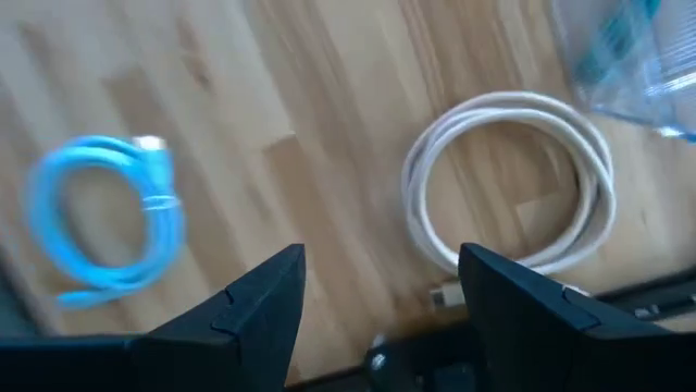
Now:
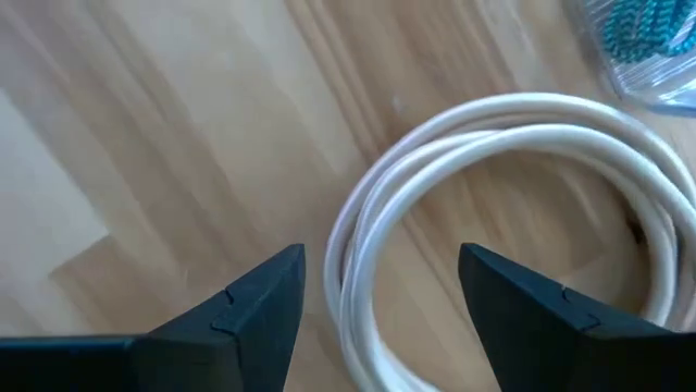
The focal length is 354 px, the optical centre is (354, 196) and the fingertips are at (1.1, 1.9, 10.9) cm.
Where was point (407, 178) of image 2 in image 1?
[450, 128]
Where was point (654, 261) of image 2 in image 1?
[581, 199]
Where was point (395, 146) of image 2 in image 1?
[449, 111]
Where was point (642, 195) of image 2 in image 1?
[581, 161]
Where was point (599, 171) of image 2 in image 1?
[558, 141]
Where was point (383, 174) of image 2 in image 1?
[440, 125]
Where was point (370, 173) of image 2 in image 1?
[434, 123]
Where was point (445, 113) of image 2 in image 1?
[479, 97]
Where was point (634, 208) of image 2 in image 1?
[577, 168]
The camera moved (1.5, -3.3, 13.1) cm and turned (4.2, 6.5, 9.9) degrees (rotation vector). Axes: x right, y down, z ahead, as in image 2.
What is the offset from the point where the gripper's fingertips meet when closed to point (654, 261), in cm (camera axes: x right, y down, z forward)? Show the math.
Match in image 1: (581, 199)
Lens distortion: small
With the camera's turn undone = (581, 199) rotated by (-4.2, -6.5, -9.9) degrees = (528, 191)
Disparity in x = 528 - 654 = -126 px
Pixels from centre = 528 - 354 = 174 px
Depth = (focal length · move right - pixels from centre · move ahead) / disparity = (354 · 1.5 - 174 · 13.1) / (-126) = (531 - 2279.4) / (-126) = -1748.4 / (-126) = 13.9 cm
Right of the camera = (x - centre x) · depth / focal length = (654 - 354) · 13.9 / 354 = 11.8 cm
Down from the camera = (y - centre y) · depth / focal length = (261 - 196) · 13.9 / 354 = 2.6 cm
Offset = (right, down, depth) - fingertips = (11.8, 2.6, 13.9) - (1.1, 1.9, 10.9) = (10.7, 0.7, 3.0) cm
Is that point where the fingertips would close? no
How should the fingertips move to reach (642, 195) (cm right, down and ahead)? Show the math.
Match in image 1: (581, 161)
Lens distortion: small
With the camera's turn undone = (581, 161) rotated by (-4.2, -6.5, -9.9) degrees = (520, 156)
Disparity in x = 520 - 642 = -122 px
Pixels from centre = 520 - 354 = 166 px
Depth = (focal length · move right - pixels from centre · move ahead) / disparity = (354 · 1.5 - 166 · 13.1) / (-122) = (531 - 2174.6) / (-122) = -1643.6 / (-122) = 13.5 cm
Right of the camera = (x - centre x) · depth / focal length = (642 - 354) · 13.5 / 354 = 11.0 cm
Down from the camera = (y - centre y) · depth / focal length = (195 - 196) · 13.5 / 354 = 0.0 cm
Offset = (right, down, depth) - fingertips = (11.0, 0.0, 13.5) - (1.1, 1.9, 10.9) = (9.9, -1.9, 2.6) cm
Is that point where the fingertips would close? no
